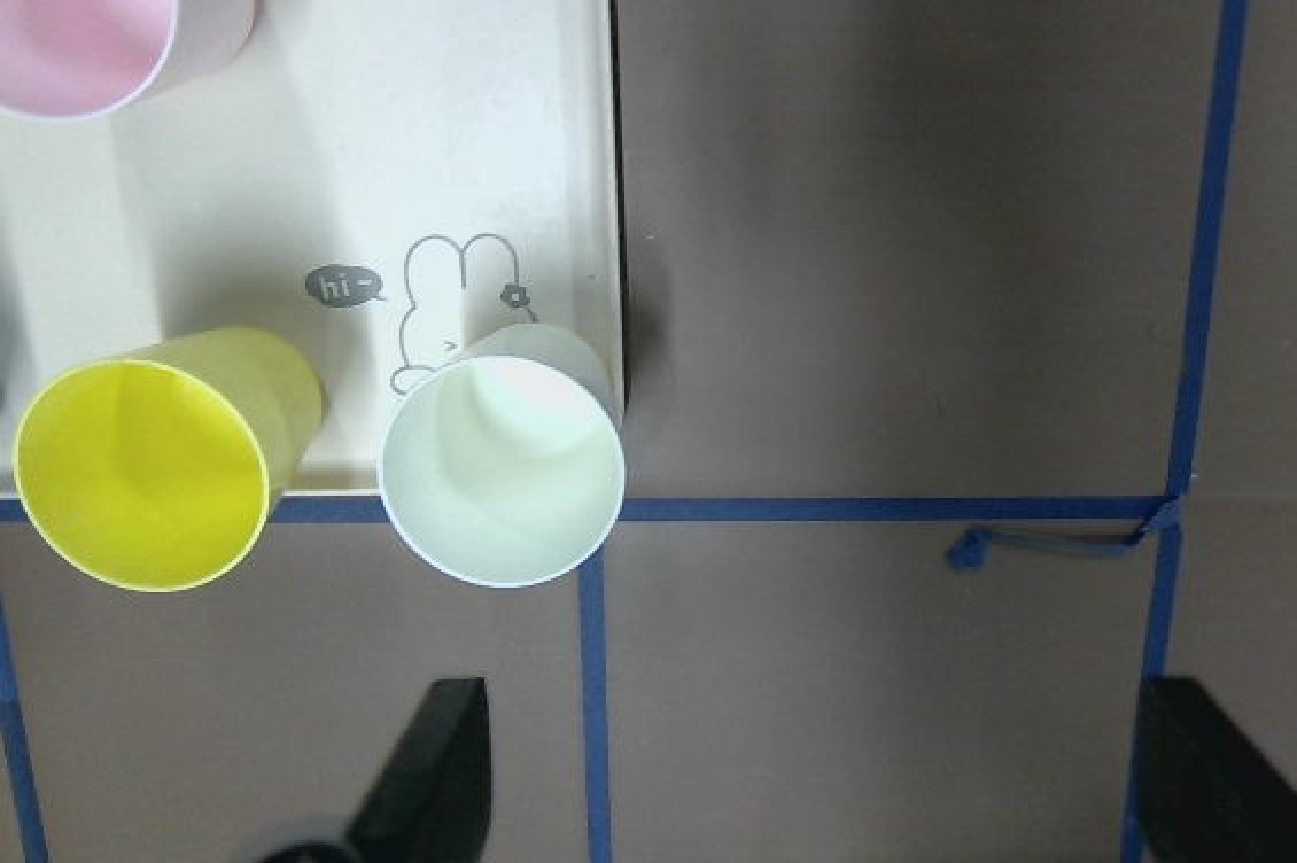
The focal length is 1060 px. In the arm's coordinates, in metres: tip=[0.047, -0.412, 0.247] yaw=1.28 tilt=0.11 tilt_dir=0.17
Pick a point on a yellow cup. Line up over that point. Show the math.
Yellow cup: pixel (143, 490)
Going straight down, the gripper lands at: (743, 326)
Gap right in the image ≈ -0.209 m
Gap up in the image ≈ -0.038 m
Image right, in the arm's axes = (cos(yaw), sin(yaw)) = (cos(1.28), sin(1.28)) = (0.287, 0.958)
Image up, in the arm's axes = (-sin(yaw), cos(yaw)) = (-0.958, 0.287)
Move = gap right * image right + gap up * image up = -0.209 * (0.287, 0.958) + (-0.038) * (-0.958, 0.287) = (-0.024, -0.211) m
New position = tip + move = (0.047, -0.412) + (-0.024, -0.211) = (0.023, -0.623) m
Length of the move = sqrt((-0.024)^2 + (-0.211)^2) = 0.212 m
Lined up already (within 0.02 m)? 0.212 >= 0.02, so no
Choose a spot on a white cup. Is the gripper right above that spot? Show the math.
White cup: pixel (499, 471)
Going straight down, the gripper lands at: (743, 326)
Gap right in the image ≈ -0.094 m
Gap up in the image ≈ -0.047 m
Image right, in the arm's axes = (cos(yaw), sin(yaw)) = (cos(1.28), sin(1.28)) = (0.287, 0.958)
Image up, in the arm's axes = (-sin(yaw), cos(yaw)) = (-0.958, 0.287)
Move = gap right * image right + gap up * image up = -0.094 * (0.287, 0.958) + (-0.047) * (-0.958, 0.287) = (0.018, -0.104) m
New position = tip + move = (0.047, -0.412) + (0.018, -0.104) = (0.065, -0.516) m
Length of the move = sqrt(0.018^2 + (-0.104)^2) = 0.106 m
Lined up (within 0.02 m)? 0.106 >= 0.02, so no
